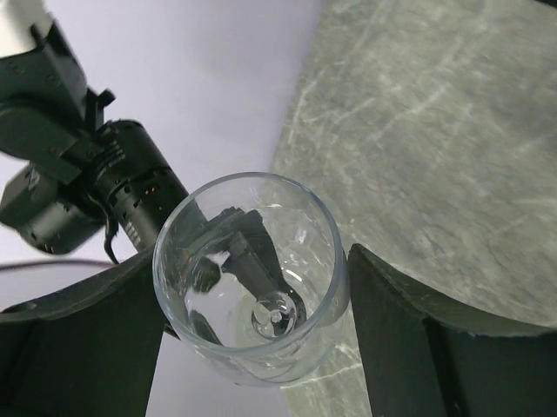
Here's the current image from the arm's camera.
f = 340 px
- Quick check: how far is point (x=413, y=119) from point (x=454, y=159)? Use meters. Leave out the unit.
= 0.067
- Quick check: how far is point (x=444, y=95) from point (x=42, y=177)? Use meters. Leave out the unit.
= 0.350
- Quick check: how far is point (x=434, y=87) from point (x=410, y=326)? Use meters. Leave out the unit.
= 0.313
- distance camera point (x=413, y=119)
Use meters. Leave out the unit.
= 0.354
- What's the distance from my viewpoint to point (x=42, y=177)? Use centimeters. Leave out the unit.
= 25.0
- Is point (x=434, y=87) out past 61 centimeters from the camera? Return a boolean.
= false
